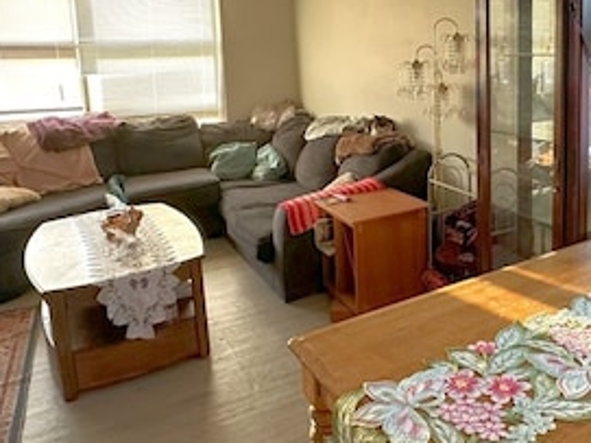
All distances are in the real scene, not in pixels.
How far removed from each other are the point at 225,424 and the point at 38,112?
11.6 ft

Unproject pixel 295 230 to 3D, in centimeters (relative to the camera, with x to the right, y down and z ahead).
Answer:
(4, 3, 314)

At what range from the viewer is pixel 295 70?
5.43 m

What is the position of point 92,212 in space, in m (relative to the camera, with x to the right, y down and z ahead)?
(-1.14, -0.10, 3.81)

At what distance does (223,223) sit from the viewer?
4549 millimetres

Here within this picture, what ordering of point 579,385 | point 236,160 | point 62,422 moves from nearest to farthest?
1. point 579,385
2. point 62,422
3. point 236,160

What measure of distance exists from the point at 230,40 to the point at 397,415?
4.74 metres

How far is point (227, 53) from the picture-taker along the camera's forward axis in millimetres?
5204

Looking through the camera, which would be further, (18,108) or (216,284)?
(18,108)

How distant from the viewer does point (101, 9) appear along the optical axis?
4880 millimetres

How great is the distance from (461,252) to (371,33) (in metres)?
1.88

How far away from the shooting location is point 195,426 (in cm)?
239

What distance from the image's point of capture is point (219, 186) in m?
4.51

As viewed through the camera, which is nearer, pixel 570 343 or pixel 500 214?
pixel 570 343

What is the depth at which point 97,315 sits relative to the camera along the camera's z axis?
289 cm

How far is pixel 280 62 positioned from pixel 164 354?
3348mm

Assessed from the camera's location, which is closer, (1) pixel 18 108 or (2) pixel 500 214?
(2) pixel 500 214

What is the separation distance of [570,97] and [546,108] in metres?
0.17

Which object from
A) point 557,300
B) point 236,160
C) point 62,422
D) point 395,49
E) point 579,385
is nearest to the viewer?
point 579,385

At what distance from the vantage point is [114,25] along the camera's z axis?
4.95 metres

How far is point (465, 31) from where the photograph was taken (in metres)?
2.77

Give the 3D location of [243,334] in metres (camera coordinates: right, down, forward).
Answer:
(-0.20, 0.54, 3.04)

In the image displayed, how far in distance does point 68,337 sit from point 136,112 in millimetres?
2978
